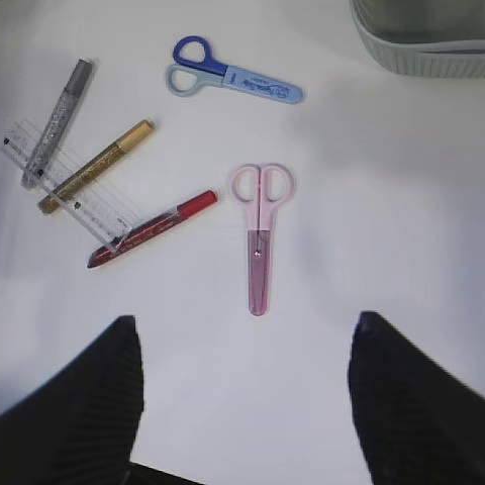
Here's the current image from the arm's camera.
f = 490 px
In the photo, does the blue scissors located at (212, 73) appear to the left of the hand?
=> yes
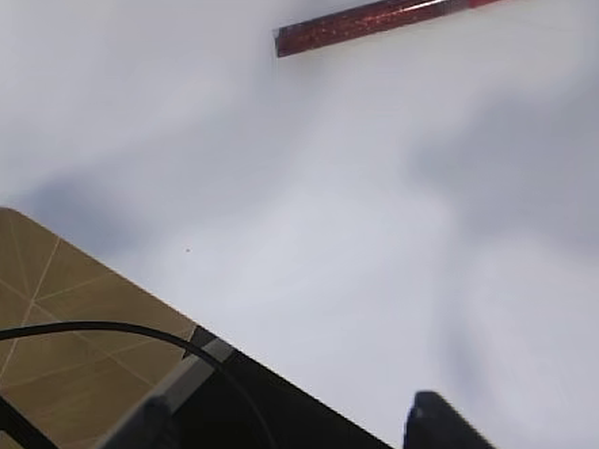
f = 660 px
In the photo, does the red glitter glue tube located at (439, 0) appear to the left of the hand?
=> no
